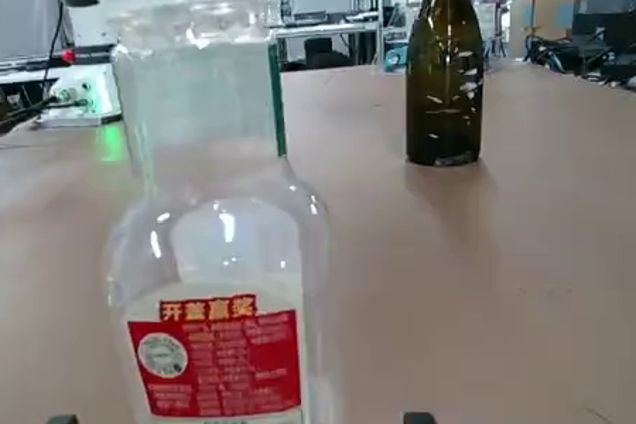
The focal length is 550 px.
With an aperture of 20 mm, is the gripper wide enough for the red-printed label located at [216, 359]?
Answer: Nope
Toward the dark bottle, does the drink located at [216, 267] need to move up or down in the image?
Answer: Up
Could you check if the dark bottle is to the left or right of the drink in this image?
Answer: Right
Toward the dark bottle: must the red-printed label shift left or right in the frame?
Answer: Right
